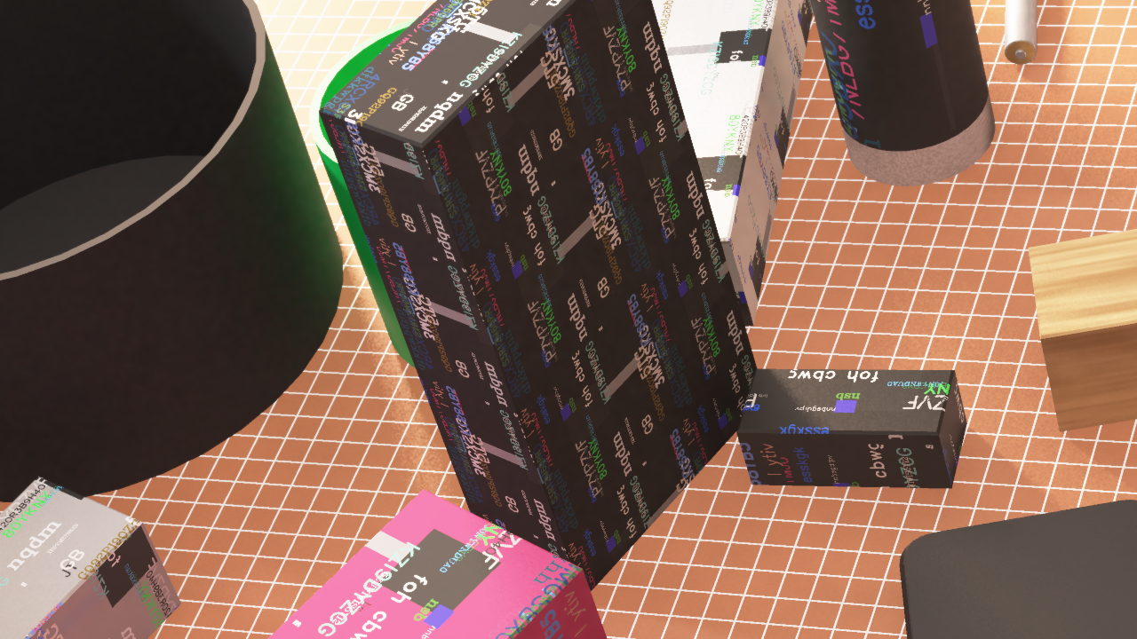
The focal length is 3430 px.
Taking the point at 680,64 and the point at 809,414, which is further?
the point at 680,64

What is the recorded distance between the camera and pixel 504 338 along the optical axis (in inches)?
36.73

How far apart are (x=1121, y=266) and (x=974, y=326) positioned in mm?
67

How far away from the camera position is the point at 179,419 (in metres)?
1.073

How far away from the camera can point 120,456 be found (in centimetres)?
107.4

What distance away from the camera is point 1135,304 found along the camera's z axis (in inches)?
38.43

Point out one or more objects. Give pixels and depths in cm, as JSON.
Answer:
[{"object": "box", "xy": [853, 428], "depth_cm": 99.0}]

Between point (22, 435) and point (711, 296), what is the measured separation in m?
0.224

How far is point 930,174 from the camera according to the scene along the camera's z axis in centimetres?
109.3

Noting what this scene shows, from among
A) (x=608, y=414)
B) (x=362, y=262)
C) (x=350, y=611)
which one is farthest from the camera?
(x=362, y=262)

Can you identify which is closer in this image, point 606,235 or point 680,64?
point 606,235

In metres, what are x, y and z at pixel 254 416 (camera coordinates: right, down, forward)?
(-0.100, 0.031, 1.091)

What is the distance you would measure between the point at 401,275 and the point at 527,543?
85 mm

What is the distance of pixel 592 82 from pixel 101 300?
0.190 m

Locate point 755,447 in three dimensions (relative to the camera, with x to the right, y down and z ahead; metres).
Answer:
(0.055, 0.038, 1.004)

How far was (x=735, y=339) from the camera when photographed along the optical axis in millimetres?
1019

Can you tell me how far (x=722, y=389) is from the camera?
1021 millimetres

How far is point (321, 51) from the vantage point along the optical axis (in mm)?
1228
